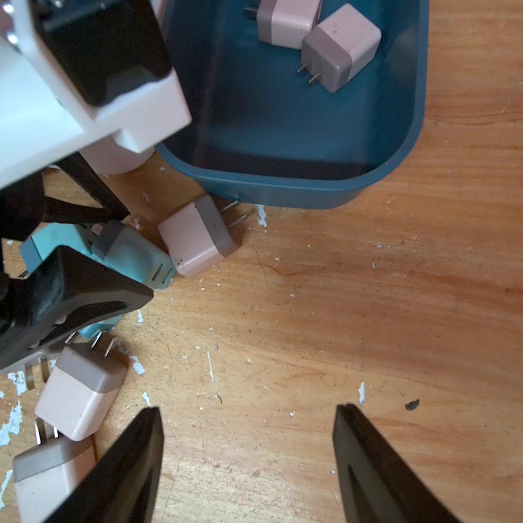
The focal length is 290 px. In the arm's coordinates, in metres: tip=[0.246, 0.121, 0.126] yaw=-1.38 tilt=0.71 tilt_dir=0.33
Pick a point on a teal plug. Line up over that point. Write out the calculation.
Teal plug: pixel (132, 253)
Spot straight below the gripper: (268, 374)
Offset right in the image ≈ -0.086 m
Offset up in the image ≈ 0.074 m
Image right, in the arm's axes = (cos(yaw), sin(yaw)) = (cos(-1.38), sin(-1.38)) = (0.190, -0.982)
Image up, in the arm's axes = (-sin(yaw), cos(yaw)) = (0.982, 0.190)
Move = offset right * image right + offset up * image up = -0.086 * (0.190, -0.982) + 0.074 * (0.982, 0.190) = (0.056, 0.099) m
Target = tip + move = (0.246, 0.121) + (0.056, 0.099) = (0.302, 0.220) m
Length of the move = sqrt(0.056^2 + 0.099^2) = 0.114 m
Lined up to begin with (within 0.02 m)? 0.114 >= 0.02, so no
